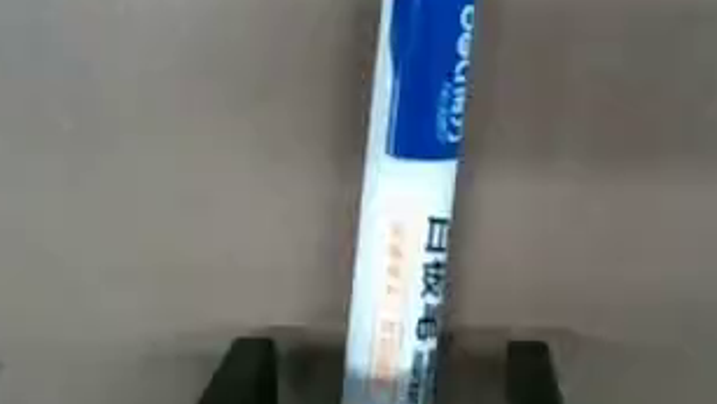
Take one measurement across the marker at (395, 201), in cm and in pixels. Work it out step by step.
Actual size ≈ 1.5 cm
Opposite edges: (361, 198), (452, 208)
Apparent size = √((452 − 361)² + (208 − 198)²) = 92 px
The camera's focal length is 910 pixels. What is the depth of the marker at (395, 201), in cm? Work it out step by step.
Distance = focal length × actual size ÷ apparent size = 910 × 1.5 ÷ 92 = 14.8 cm
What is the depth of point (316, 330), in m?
0.160
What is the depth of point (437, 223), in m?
0.145
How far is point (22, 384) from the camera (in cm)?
16.0
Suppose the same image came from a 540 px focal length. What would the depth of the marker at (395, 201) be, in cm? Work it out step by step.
Distance = focal length × actual size ÷ apparent size = 540 × 1.5 ÷ 92 = 8.8 cm
